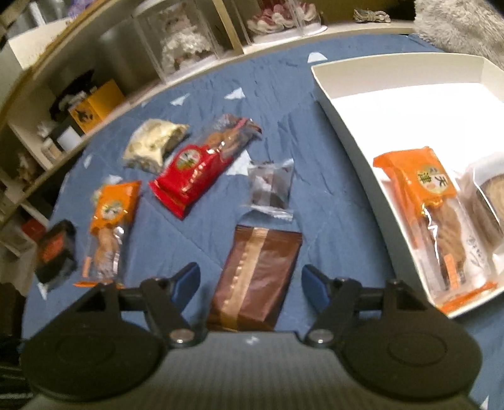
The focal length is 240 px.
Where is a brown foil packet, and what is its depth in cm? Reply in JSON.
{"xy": [249, 295], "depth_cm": 14.4}
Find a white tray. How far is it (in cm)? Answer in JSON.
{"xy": [359, 97], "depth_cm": 24.6}
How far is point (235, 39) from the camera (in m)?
0.384
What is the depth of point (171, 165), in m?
0.232
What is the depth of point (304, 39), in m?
0.386
